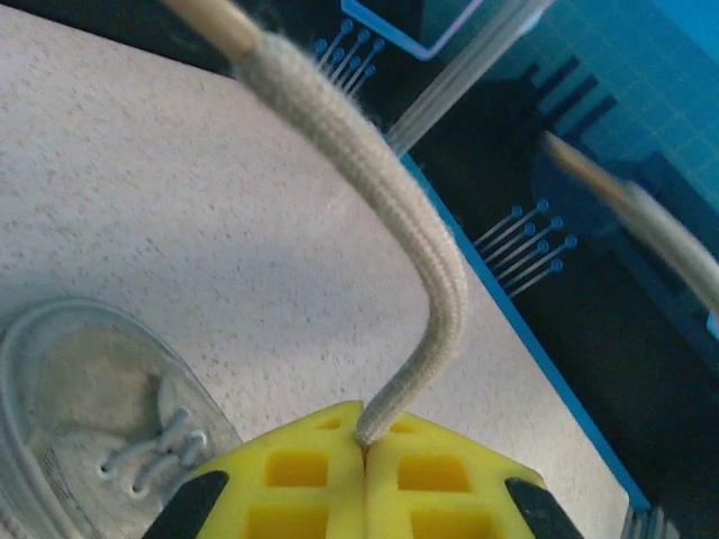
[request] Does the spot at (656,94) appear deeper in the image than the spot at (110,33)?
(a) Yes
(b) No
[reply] (a) Yes
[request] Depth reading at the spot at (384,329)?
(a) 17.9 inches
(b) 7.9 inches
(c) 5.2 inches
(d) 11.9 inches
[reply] (a) 17.9 inches
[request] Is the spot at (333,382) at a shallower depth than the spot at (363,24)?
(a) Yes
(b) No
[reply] (a) Yes
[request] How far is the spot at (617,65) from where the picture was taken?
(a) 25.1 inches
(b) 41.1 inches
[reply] (a) 25.1 inches
